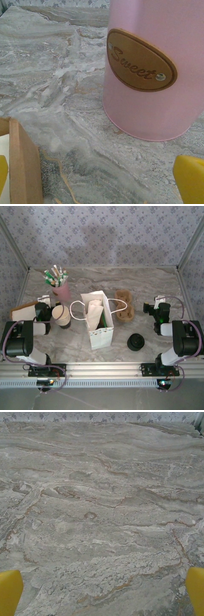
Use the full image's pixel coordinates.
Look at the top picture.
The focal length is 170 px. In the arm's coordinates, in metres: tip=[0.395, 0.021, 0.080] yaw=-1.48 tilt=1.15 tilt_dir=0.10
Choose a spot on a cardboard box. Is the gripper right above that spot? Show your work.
Cardboard box: at (23, 165)
Spot straight below the gripper: (90, 191)
Gap right in the picture ~ -0.042 m
Gap up in the picture ~ 0.004 m
Picture right, in the arm's axes = (cos(yaw), sin(yaw)) = (cos(-1.48), sin(-1.48)) = (0.091, -0.996)
Picture up, in the arm's axes = (-sin(yaw), cos(yaw)) = (0.996, 0.091)
Move = gap right * picture right + gap up * picture up = -0.042 * (0.091, -0.996) + 0.004 * (0.996, 0.091) = (0.000, 0.042) m
Goal = tip + move = (0.395, 0.021) + (0.000, 0.042) = (0.395, 0.063) m
Distance to move = sqrt(0.000**2 + 0.042**2) = 0.042 m
Lined up (within 0.02 m)? 0.042 >= 0.02, so no
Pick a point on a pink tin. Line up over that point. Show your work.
Pink tin: at (157, 68)
Spot straight below the gripper: (90, 191)
Gap right in the picture ~ 0.042 m
Gap up in the picture ~ 0.048 m
Picture right, in the arm's axes = (cos(yaw), sin(yaw)) = (cos(-1.48), sin(-1.48)) = (0.091, -0.996)
Picture up, in the arm's axes = (-sin(yaw), cos(yaw)) = (0.996, 0.091)
Move = gap right * picture right + gap up * picture up = 0.042 * (0.091, -0.996) + 0.048 * (0.996, 0.091) = (0.052, -0.037) m
Goal = tip + move = (0.395, 0.021) + (0.052, -0.037) = (0.447, -0.016) m
Distance to move = sqrt(0.052**2 + (-0.037)**2) = 0.064 m
Already lined up (within 0.02 m)? 0.064 >= 0.02, so no
